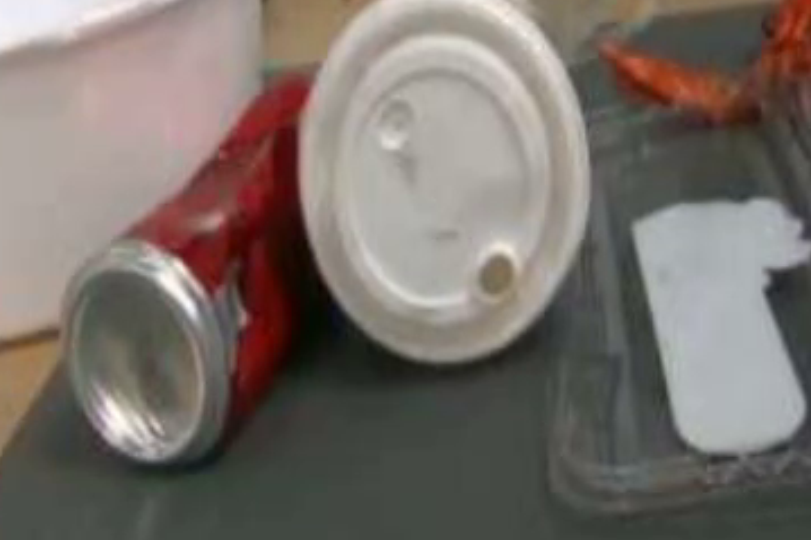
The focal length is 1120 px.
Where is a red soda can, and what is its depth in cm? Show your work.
Position in the image: (181, 321)
Edges: (158, 209), (290, 345)
Size in the image = √((290 − 158)² + (345 − 209)²) = 190 px
Actual size ≈ 5.7 cm
Distance from the camera = focal length × actual size ÷ size in the image = 1120 × 5.7 ÷ 190 = 33.6 cm
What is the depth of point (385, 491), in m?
0.310
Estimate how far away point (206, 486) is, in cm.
32.7
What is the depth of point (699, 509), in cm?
27.6
